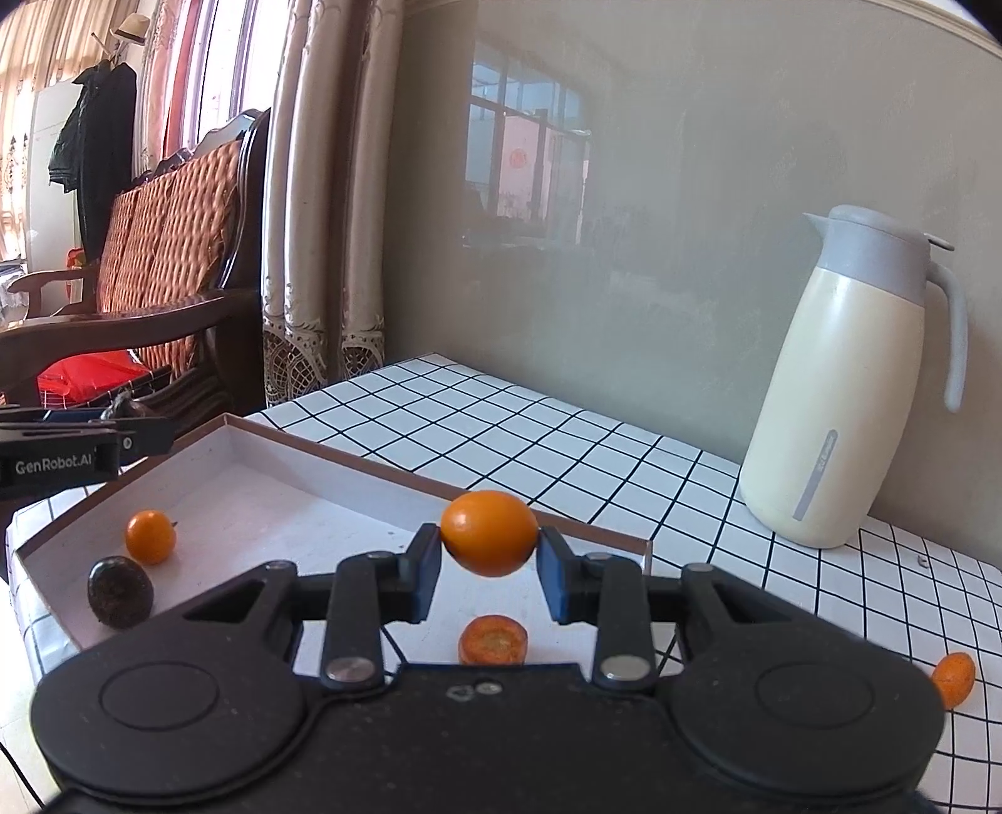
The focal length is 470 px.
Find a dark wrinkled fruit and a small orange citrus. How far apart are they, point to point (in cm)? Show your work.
Dark wrinkled fruit: at (119, 589), depth ≈ 18.7 cm
Small orange citrus: at (488, 530), depth ≈ 13.5 cm
Gap in the image plane ≈ 21.6 cm
Depth gap = 18.7 − 13.5 = 5.2 cm
Total distance = √(gap in the image plane² + depth gap²) = √(21.6² + 5.2²) = 22.2 cm
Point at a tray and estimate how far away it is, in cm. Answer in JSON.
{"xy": [248, 493], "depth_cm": 32.3}
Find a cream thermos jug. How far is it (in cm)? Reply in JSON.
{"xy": [833, 416], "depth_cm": 28.1}
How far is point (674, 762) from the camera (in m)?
0.039
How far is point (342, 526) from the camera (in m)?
0.307
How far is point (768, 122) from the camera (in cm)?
32.9
